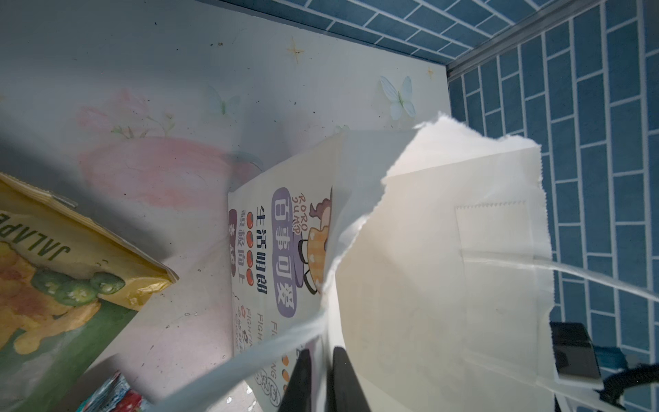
How far from the camera would you say the spot at 265,269 is in cm? Reply in plain English.
Relative to the camera, the spot at 265,269 sits at a depth of 18.5 cm.
Estimate how far from the lens the spot at 206,301 is. Report lengths in cm. Reply in plain English.
From where the picture was taken, the spot at 206,301 is about 28.1 cm away.
Estimate the camera's range to the spot at 239,209. Report lengths in cm. Reply in plain English.
The camera's distance to the spot at 239,209 comes out to 25.5 cm.
Give the depth of the spot at 590,13 relative to the camera. Report lengths in cm. Reply in plain English.
From the look of it, the spot at 590,13 is 44.8 cm from the camera.
The spot at 570,256 is further than the spot at 457,18 by how much in cm? Reply in plain English.
Along the depth axis, the spot at 570,256 lies beyond the spot at 457,18 by 7.9 cm.
Estimate, in the real 3D scene, the distance from the spot at 214,87 to the spot at 570,256. Report lengths in cm. Reply in plain English.
Taking depth into account, the spot at 214,87 and the spot at 570,256 are 78.3 cm apart.
